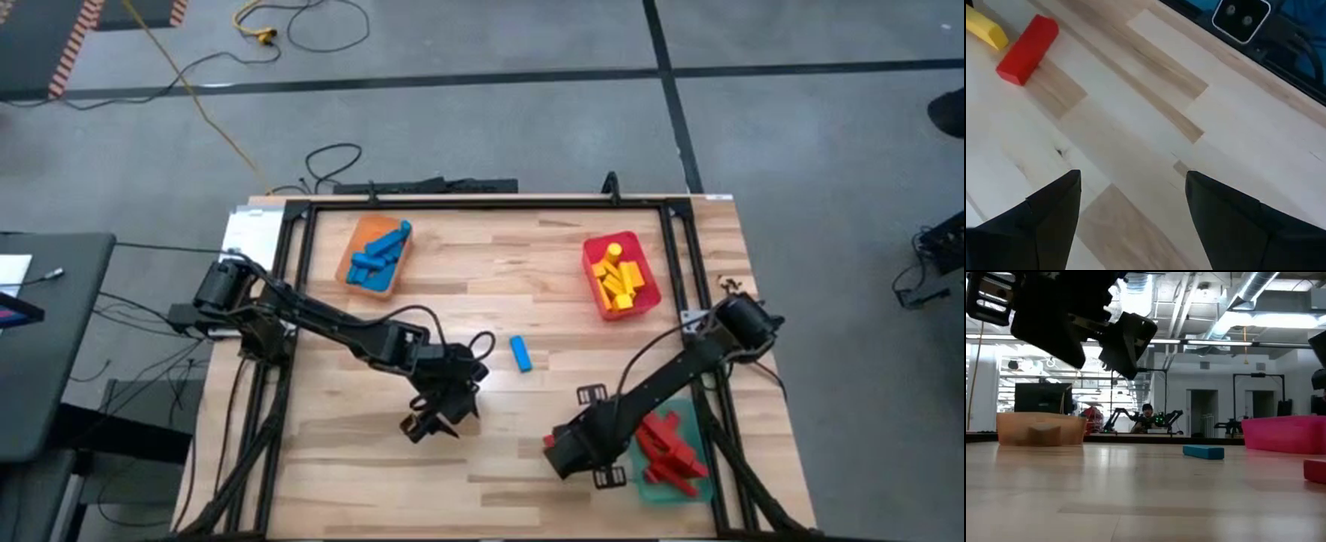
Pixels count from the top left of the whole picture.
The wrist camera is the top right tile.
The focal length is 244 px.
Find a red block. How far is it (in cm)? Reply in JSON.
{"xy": [1027, 48], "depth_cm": 23.0}
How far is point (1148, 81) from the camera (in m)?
0.232
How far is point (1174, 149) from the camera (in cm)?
20.5
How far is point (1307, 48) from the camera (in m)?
0.211
